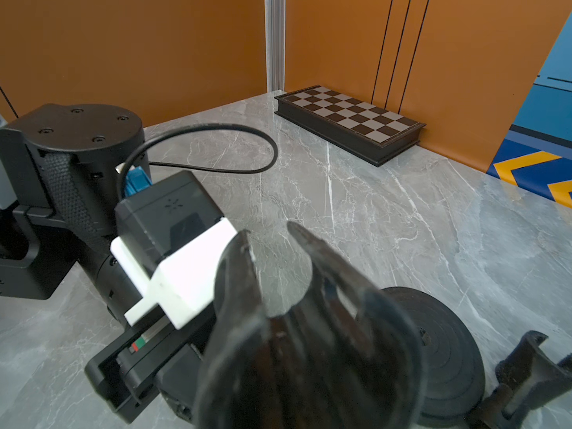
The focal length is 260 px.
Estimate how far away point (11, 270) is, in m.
0.167
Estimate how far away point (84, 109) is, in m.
0.168
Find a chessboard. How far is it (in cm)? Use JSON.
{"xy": [374, 132], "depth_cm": 51.6}
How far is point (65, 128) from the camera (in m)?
0.147
